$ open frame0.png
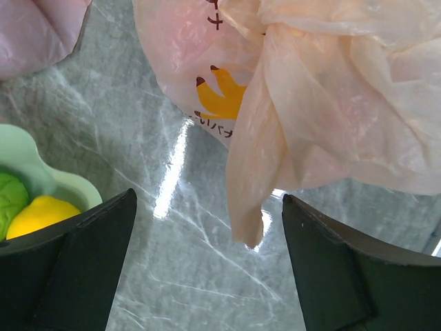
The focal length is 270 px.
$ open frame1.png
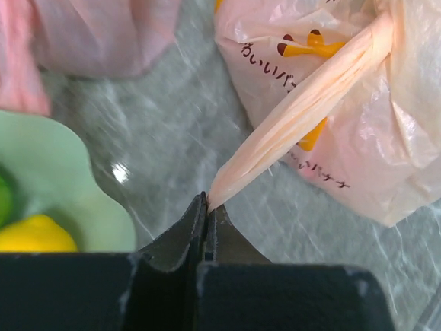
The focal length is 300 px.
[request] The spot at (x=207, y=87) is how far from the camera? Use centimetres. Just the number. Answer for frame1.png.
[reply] 28.3
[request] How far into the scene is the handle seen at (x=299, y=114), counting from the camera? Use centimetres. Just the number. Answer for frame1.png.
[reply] 12.8
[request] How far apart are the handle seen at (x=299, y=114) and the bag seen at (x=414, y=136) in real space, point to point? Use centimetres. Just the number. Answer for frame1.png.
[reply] 9.4
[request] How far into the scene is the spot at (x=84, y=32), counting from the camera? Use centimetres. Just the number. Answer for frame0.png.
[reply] 25.4
